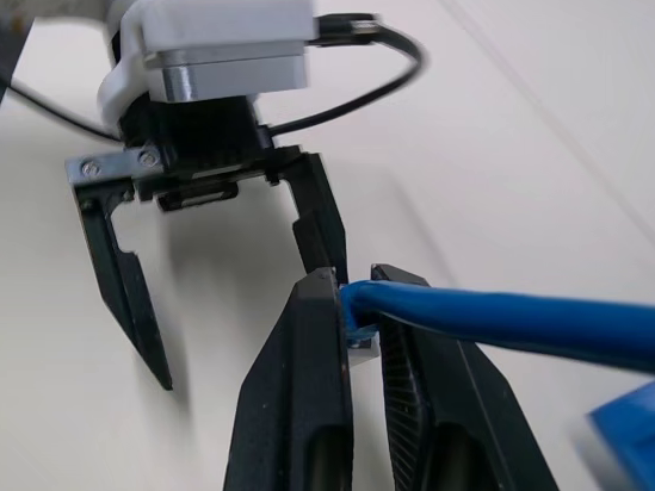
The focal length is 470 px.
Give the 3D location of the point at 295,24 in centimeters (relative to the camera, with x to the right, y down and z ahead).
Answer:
(-0.9, -5.9, 12.3)

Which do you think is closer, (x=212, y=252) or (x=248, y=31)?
(x=248, y=31)

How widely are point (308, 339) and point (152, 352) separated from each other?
112 millimetres

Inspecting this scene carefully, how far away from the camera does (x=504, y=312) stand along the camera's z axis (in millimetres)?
56

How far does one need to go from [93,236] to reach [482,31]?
0.413 meters

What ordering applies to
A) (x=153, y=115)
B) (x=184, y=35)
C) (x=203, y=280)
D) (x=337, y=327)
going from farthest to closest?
(x=203, y=280) > (x=153, y=115) > (x=184, y=35) > (x=337, y=327)

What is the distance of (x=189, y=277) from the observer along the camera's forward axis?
0.229 meters

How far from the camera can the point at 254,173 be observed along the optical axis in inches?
7.55

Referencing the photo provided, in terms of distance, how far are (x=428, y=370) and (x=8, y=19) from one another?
22.8 cm

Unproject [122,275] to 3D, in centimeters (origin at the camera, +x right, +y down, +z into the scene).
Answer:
(-7.1, 1.1, 15.9)

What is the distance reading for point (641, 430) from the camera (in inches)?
6.63

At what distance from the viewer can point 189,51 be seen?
0.115m

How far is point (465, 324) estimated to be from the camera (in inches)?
2.37

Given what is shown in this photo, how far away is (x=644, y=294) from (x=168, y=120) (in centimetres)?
26.8

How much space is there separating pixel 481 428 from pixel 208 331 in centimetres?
17.0

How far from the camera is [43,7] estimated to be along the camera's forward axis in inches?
7.56

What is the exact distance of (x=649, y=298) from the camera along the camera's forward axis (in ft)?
0.885

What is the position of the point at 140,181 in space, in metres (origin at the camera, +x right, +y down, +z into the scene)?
(-0.066, -0.022, 0.162)

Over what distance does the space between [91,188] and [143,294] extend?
41mm

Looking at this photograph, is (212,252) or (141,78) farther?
(212,252)

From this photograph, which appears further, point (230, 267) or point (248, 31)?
point (230, 267)

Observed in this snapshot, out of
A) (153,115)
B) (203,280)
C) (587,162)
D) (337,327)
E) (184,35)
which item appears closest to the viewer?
(337,327)

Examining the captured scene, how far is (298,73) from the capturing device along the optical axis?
0.131 metres
